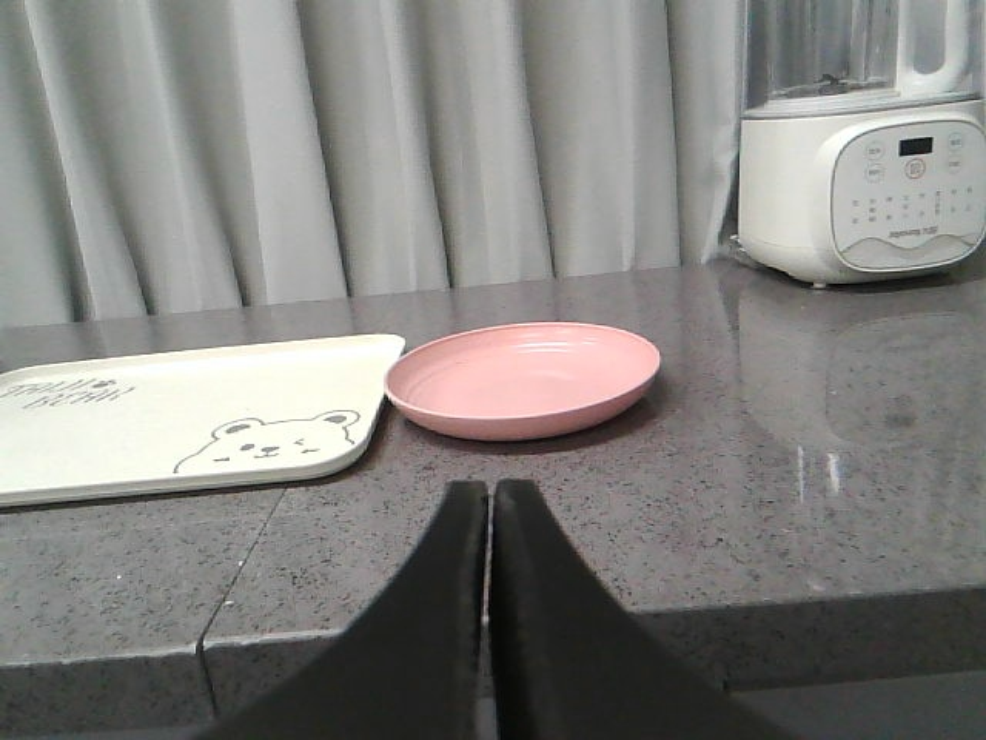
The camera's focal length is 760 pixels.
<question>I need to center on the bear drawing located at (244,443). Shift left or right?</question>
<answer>left</answer>
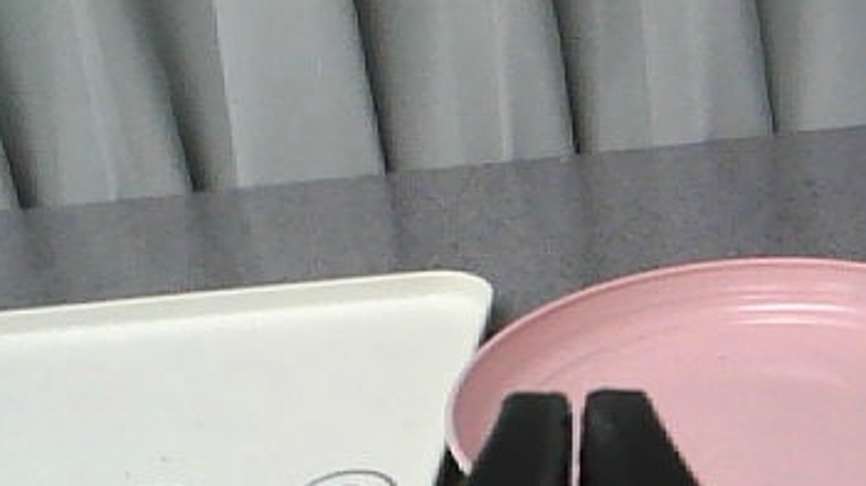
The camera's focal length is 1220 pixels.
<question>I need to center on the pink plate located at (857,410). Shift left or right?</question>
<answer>right</answer>
